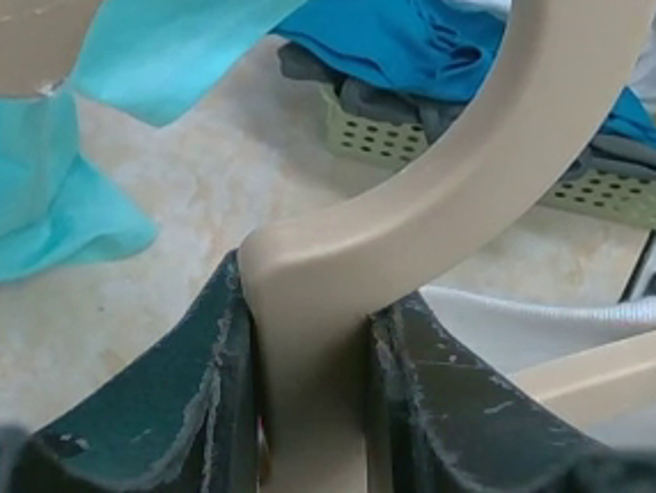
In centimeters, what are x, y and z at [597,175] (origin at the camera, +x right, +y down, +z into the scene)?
(19.0, -5.1, 63.4)

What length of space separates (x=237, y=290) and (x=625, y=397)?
0.08 m

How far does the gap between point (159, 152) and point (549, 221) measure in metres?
0.30

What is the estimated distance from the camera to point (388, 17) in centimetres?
61.2

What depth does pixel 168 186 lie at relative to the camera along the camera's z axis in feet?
2.16

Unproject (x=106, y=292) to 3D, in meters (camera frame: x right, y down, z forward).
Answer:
(-0.153, 0.031, 0.621)

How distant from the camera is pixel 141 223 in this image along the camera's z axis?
0.63 metres

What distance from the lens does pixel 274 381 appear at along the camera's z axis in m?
0.10

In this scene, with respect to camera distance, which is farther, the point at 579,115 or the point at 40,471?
the point at 579,115

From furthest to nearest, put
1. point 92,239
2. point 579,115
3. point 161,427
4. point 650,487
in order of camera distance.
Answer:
1. point 92,239
2. point 579,115
3. point 161,427
4. point 650,487

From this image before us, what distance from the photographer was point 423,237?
4.68 inches

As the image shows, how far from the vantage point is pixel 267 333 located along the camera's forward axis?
0.11 meters

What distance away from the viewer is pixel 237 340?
0.11 metres

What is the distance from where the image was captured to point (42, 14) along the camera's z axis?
84 millimetres

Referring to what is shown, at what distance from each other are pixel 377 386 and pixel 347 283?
0.03 metres

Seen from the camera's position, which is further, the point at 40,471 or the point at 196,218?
the point at 196,218

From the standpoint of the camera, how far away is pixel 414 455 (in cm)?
7.5

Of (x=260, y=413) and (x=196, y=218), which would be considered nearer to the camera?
(x=260, y=413)

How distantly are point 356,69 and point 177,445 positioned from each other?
52.7cm

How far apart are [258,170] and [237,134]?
36mm

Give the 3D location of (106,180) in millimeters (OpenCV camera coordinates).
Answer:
(-161, -49, 645)

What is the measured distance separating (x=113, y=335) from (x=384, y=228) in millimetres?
520

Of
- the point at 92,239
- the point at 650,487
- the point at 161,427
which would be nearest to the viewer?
the point at 650,487
